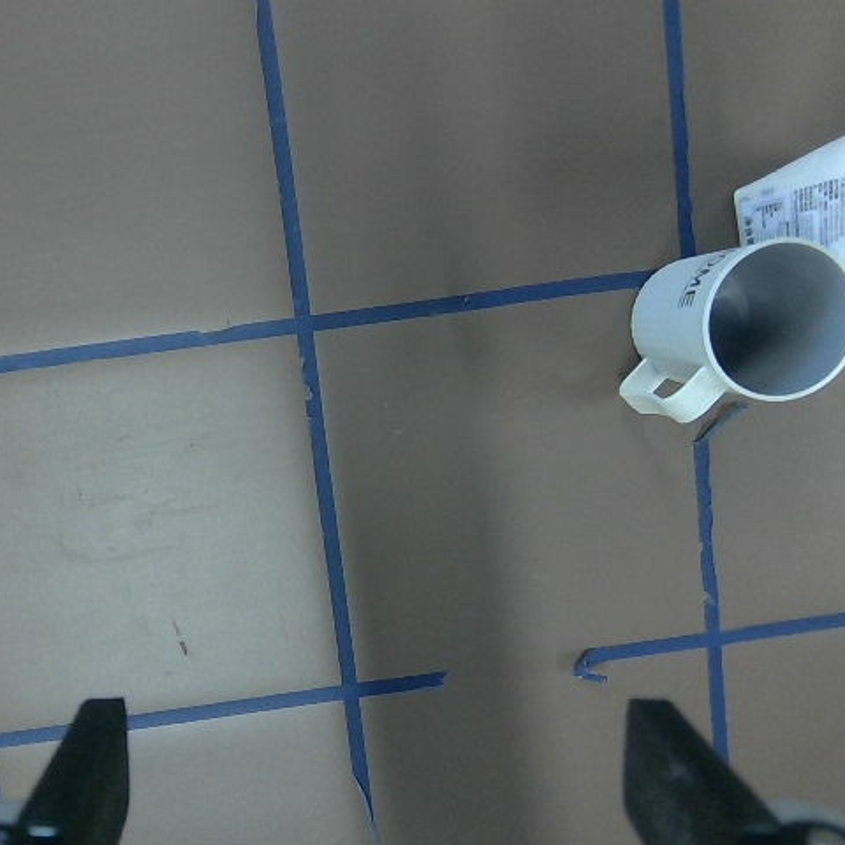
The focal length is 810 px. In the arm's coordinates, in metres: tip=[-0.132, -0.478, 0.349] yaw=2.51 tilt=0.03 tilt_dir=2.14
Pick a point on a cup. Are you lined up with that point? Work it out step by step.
Cup: at (757, 321)
Where the gripper would land: (312, 452)
Offset right in the picture ≈ 0.272 m
Offset up in the picture ≈ 0.077 m
Picture right, in the arm's axes = (cos(yaw), sin(yaw)) = (cos(2.51), sin(2.51)) = (-0.807, 0.590)
Picture up, in the arm's axes = (-sin(yaw), cos(yaw)) = (-0.590, -0.807)
Move = offset right · picture right + offset up · picture up = 0.272 · (-0.807, 0.590) + 0.077 · (-0.590, -0.807) = (-0.265, 0.098) m
New position = tip + move = (-0.132, -0.478) + (-0.265, 0.098) = (-0.397, -0.380) m
Distance to move = √((-0.265)² + 0.098²) = 0.283 m
Lined up (within 0.02 m)? 0.283 ≥ 0.02, so no
